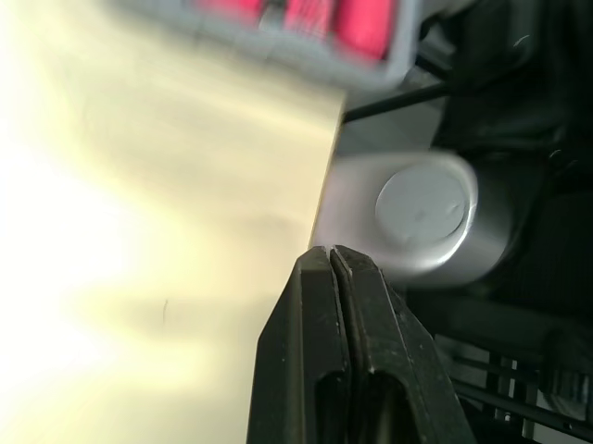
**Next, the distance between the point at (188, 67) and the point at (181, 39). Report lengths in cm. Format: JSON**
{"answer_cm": 0.9}

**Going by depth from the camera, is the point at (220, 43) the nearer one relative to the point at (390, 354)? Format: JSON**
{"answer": false}

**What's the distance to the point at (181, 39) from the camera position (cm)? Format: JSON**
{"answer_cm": 12.6}

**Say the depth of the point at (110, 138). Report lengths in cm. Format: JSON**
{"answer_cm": 12.4}

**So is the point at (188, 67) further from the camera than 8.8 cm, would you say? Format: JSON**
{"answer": true}

